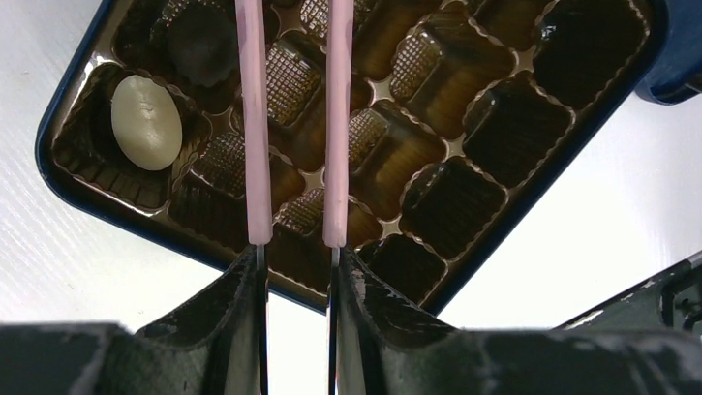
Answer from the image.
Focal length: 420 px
Question for the scene: gripper goes 300 millimetres ahead in its facing direction — is the blue lid still beyond it? Yes or no?
No.

How much do the fingers need to go left or right to get in line with the blue lid, in mm? Reply in plain English.
To line the gripper up with the blue lid, it needs to move 220 millimetres to the right.

